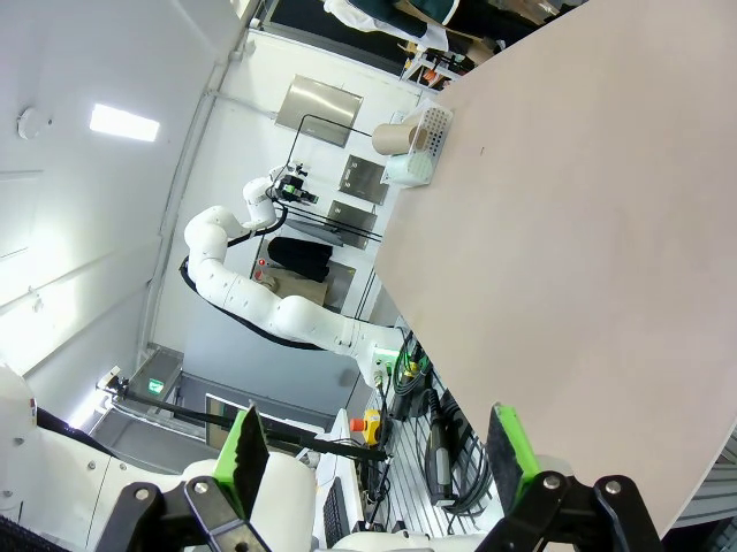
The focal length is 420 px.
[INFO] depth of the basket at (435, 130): 94.8 cm
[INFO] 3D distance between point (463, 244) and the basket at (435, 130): 42.1 cm
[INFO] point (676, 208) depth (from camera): 26.1 cm
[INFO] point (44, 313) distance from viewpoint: 221.3 cm
